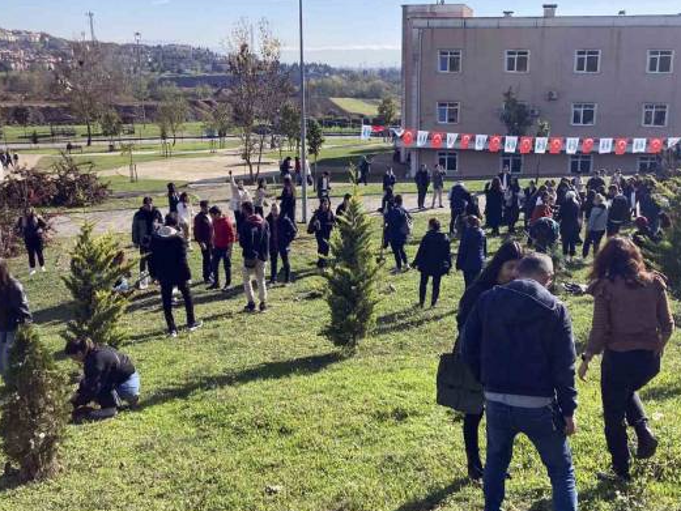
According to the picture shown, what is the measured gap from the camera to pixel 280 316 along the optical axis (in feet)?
39.0

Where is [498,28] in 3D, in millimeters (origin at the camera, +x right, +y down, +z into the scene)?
(8412, -12083, 35707)

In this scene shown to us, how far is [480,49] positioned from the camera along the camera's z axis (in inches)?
1422

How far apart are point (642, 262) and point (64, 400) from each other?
502cm

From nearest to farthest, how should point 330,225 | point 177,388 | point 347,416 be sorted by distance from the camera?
point 347,416 < point 177,388 < point 330,225

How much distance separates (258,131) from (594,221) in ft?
86.8

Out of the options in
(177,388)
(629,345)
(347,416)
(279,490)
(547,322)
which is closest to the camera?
(547,322)

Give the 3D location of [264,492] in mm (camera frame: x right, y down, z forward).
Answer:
(-597, 1872, 5362)

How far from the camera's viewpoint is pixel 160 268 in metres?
10.2

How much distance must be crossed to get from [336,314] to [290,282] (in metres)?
5.19

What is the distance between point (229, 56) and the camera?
111ft

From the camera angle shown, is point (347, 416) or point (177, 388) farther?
point (177, 388)

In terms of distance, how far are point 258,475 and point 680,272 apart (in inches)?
274

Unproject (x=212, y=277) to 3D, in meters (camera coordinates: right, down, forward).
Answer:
(-2.75, 0.48, 14.79)

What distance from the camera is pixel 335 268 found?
9.58 metres

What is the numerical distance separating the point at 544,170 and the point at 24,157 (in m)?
33.5

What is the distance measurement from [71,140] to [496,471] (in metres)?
61.7

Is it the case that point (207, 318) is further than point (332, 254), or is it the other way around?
point (207, 318)

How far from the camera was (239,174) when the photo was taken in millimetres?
37426

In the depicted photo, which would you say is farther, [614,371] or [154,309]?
[154,309]

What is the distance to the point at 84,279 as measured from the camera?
9.39 metres

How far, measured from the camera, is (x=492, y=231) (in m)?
18.0

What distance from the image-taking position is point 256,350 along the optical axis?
1005 cm
